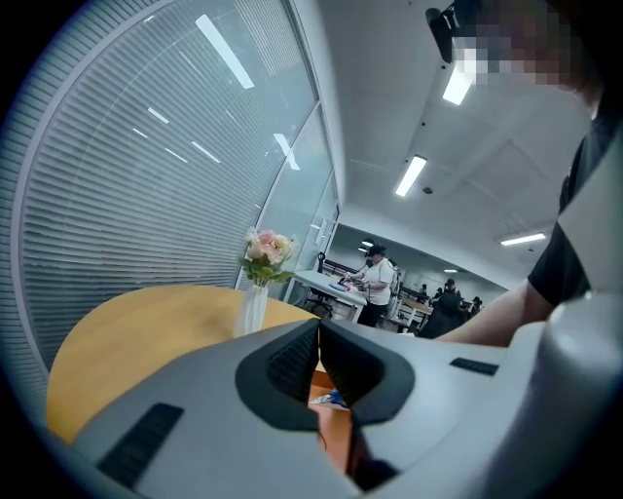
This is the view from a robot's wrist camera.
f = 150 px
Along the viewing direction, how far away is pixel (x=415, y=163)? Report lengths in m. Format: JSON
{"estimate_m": 1.747}
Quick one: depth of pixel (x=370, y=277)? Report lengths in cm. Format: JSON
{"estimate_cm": 188.3}
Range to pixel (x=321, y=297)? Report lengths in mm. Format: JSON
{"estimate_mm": 3050}
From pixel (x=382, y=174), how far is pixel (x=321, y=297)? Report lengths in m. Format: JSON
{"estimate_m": 3.356}
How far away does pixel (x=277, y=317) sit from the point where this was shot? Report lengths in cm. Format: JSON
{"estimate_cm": 66.6}
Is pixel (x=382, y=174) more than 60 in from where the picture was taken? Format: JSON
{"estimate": true}
